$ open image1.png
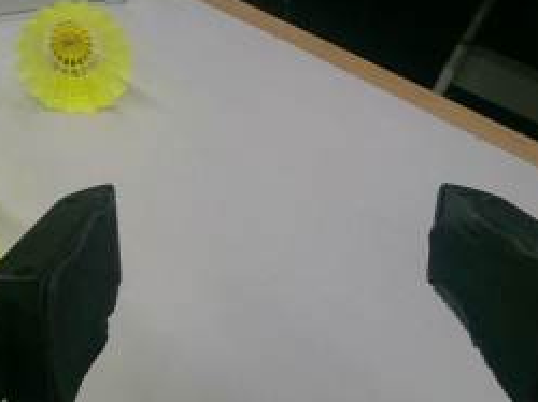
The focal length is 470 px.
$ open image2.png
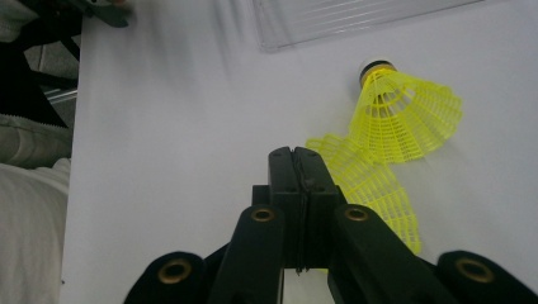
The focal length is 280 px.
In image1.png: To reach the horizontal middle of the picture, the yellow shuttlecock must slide right.
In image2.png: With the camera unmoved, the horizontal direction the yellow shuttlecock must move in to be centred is left.
